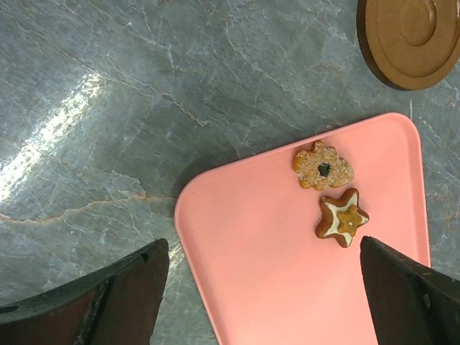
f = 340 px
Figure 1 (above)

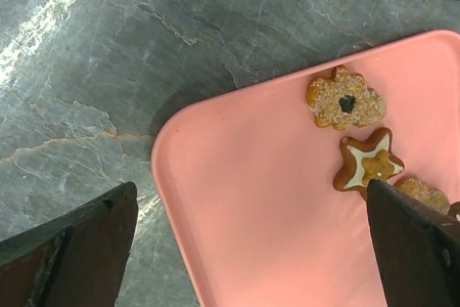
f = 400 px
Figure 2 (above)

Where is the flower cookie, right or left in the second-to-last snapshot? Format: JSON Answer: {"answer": "right"}
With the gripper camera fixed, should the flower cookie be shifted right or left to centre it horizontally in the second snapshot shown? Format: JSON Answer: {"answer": "left"}
